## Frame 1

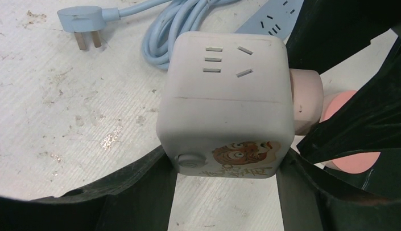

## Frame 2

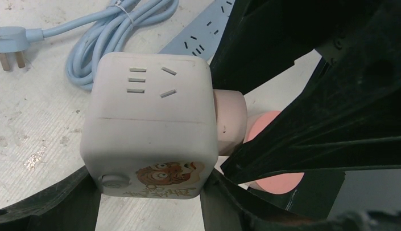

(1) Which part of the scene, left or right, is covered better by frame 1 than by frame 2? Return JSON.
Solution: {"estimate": "left"}
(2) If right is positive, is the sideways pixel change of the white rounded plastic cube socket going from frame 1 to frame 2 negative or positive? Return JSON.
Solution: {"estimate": "negative"}
